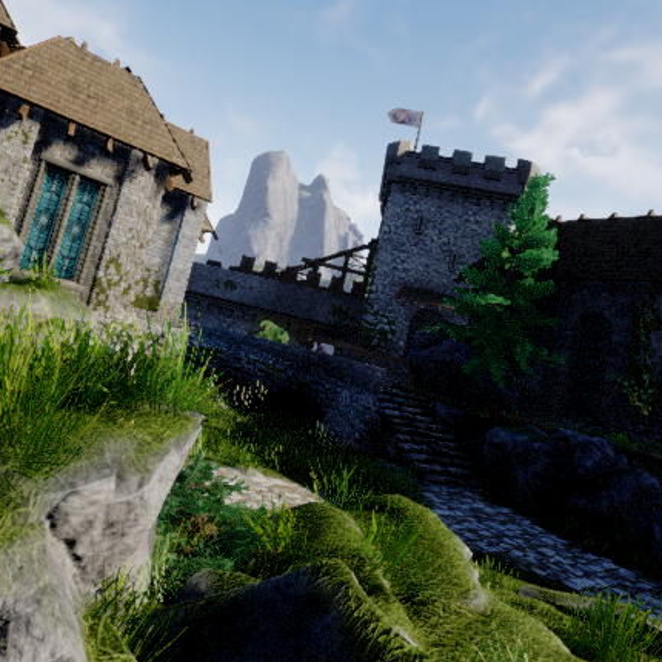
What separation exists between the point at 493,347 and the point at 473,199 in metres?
23.6

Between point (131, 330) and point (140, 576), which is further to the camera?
point (131, 330)

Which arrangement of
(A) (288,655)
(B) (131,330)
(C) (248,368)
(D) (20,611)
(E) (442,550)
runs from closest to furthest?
(D) (20,611)
(A) (288,655)
(E) (442,550)
(B) (131,330)
(C) (248,368)

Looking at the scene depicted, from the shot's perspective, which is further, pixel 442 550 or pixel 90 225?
pixel 90 225

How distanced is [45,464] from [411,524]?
14.7 ft

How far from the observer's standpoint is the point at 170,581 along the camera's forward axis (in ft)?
14.3

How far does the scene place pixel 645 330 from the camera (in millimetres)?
19145

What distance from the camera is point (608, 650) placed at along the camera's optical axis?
5891mm

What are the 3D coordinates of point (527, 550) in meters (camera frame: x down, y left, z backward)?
(4.01, -3.59, -10.11)

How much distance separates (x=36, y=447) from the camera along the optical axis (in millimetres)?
2960

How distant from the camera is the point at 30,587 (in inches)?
89.1

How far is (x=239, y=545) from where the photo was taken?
201 inches

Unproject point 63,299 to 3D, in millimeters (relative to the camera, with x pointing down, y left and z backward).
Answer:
(-672, 5539, -9658)

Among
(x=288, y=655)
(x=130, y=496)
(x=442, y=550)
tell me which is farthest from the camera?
(x=442, y=550)

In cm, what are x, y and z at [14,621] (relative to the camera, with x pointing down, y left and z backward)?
(126, 139, -216)

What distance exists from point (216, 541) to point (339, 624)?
272cm

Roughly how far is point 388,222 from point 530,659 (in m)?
37.6

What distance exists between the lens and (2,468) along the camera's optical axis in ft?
8.79

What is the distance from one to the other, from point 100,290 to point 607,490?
15.2 m

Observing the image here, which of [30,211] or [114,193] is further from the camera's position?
[114,193]

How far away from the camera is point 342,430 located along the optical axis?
15.5 metres

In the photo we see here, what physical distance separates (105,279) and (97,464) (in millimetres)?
14370

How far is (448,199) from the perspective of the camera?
39958mm
